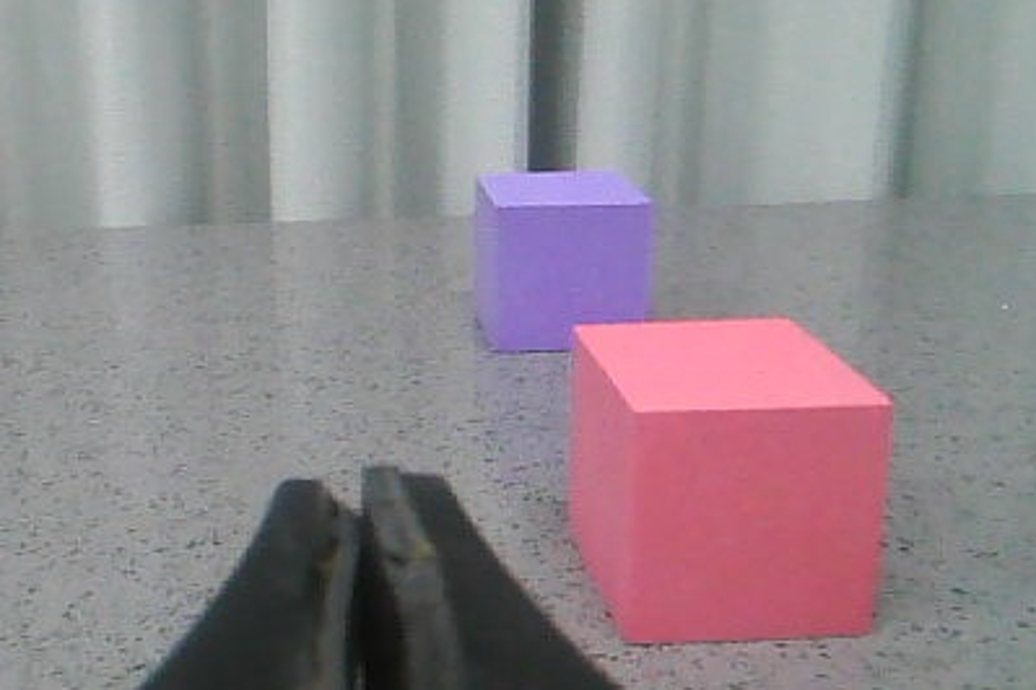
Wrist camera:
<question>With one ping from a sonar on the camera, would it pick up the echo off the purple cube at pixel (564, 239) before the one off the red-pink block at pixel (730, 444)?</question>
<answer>no</answer>
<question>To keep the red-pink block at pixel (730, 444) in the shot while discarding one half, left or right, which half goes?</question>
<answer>left</answer>
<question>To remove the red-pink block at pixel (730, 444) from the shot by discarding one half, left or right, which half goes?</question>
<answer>right</answer>
